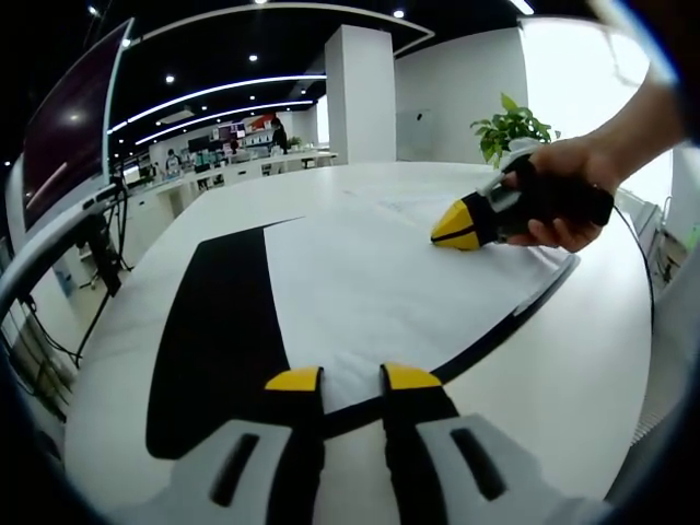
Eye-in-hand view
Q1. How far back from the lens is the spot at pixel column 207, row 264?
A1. 247 millimeters

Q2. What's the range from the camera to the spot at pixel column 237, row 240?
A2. 304 millimeters

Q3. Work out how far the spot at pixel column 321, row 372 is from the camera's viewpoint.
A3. 116 millimeters

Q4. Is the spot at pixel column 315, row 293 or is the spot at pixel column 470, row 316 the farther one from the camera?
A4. the spot at pixel column 315, row 293

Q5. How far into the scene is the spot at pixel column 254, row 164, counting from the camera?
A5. 1997 millimeters

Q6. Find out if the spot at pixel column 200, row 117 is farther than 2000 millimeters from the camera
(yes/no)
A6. yes

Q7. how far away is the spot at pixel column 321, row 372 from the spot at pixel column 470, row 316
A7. 108 millimeters

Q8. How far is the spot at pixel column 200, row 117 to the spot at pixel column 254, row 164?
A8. 4989 millimeters

